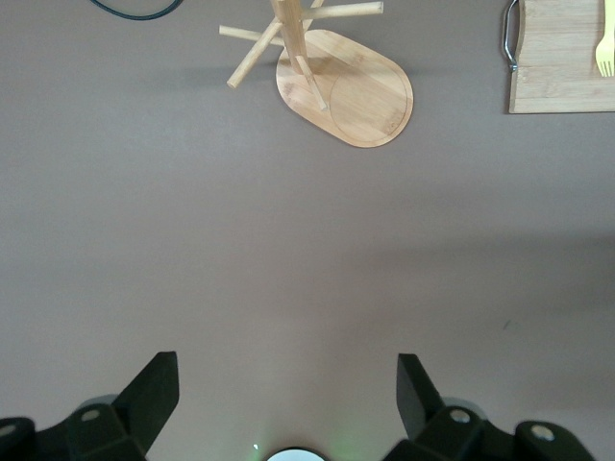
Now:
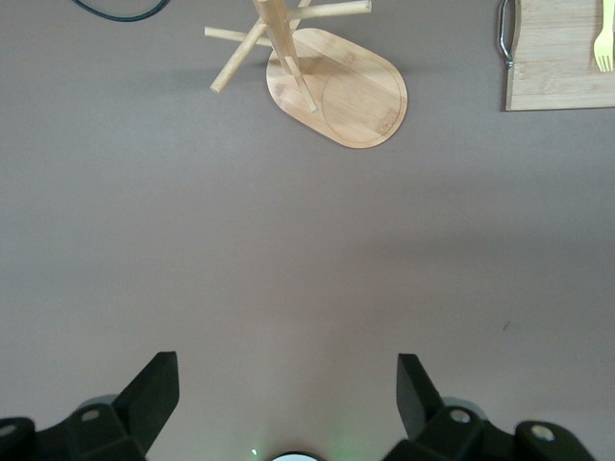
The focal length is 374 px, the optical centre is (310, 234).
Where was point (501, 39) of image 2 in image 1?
[505, 44]
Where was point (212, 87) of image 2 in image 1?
[229, 83]
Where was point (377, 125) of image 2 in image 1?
[383, 125]
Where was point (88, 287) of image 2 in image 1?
[96, 280]
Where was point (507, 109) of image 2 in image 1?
[511, 112]
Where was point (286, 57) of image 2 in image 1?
[298, 56]
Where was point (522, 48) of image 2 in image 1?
[525, 52]
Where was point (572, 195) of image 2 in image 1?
[573, 197]
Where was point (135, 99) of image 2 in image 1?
[146, 96]
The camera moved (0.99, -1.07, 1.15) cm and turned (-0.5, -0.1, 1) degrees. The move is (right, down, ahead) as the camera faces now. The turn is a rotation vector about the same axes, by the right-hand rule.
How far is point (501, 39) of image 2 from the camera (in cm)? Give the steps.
Same point in image 1: (505, 44)
Lens distortion: small
With the camera's turn undone = (505, 44) rotated by (0.5, 0.1, -1) degrees = (503, 36)
Disparity in y = 36 - 39 = -3 px, too small to triangulate
Depth by eye: about 54.2 cm
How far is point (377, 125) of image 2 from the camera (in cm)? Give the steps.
Same point in image 1: (383, 125)
Lens distortion: small
With the camera's turn undone = (383, 125) rotated by (0.5, 0.1, -1) degrees = (382, 120)
Disparity in x = 382 - 377 = 5 px, too small to triangulate
Depth by eye: about 56.8 cm
